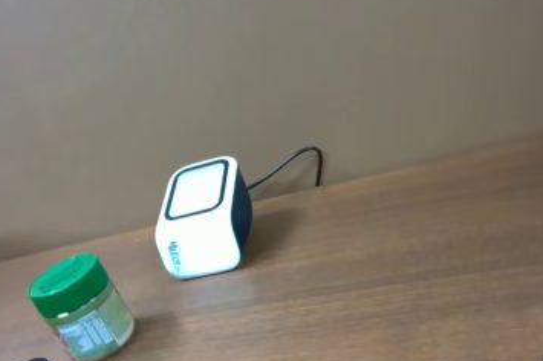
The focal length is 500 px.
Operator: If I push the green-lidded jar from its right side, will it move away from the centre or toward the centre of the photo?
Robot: away from the centre
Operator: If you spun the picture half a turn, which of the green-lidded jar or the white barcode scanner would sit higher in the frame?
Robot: the green-lidded jar
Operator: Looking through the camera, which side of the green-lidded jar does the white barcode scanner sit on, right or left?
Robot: right
